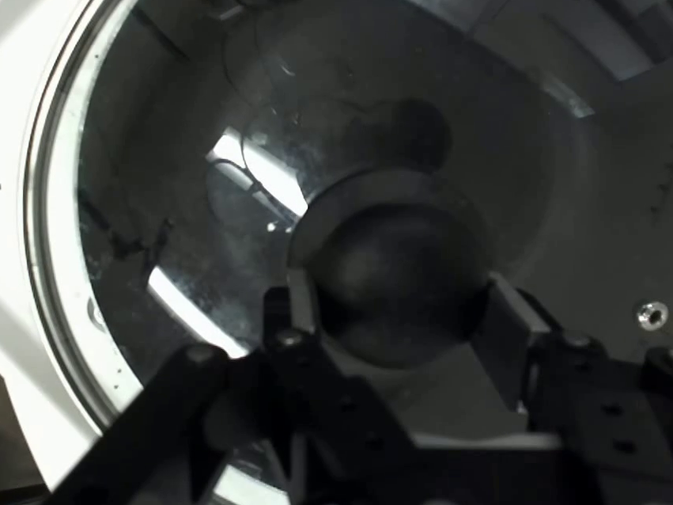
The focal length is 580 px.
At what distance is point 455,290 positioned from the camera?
0.16 meters

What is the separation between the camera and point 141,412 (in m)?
0.10

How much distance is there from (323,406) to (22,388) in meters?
0.30

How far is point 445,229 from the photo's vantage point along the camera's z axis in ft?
0.51

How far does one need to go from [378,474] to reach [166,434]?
3.6 centimetres

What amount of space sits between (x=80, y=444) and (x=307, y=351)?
0.30 m

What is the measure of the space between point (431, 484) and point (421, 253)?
81mm

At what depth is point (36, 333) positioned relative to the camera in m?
0.34

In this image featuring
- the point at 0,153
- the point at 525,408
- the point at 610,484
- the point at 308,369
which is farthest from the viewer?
the point at 0,153

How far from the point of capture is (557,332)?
136 mm

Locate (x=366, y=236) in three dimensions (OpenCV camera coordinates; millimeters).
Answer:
(8, -4, 154)

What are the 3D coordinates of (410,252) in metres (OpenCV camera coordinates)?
(0.019, 0.000, 0.154)

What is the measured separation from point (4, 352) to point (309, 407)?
0.29 meters

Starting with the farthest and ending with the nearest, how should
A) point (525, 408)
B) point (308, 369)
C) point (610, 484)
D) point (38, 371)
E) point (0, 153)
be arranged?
point (38, 371) > point (0, 153) > point (525, 408) > point (308, 369) > point (610, 484)

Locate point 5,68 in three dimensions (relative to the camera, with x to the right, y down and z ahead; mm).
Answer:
(-178, -99, 297)

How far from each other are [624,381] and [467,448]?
3.4 cm

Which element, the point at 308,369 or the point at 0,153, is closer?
the point at 308,369

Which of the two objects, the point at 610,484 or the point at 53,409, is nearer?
the point at 610,484

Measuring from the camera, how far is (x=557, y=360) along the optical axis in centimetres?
12.3

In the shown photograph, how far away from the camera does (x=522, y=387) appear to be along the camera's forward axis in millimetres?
140

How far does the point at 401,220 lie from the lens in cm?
15.5

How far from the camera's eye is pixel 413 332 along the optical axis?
15.7 centimetres

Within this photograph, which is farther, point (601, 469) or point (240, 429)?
point (240, 429)
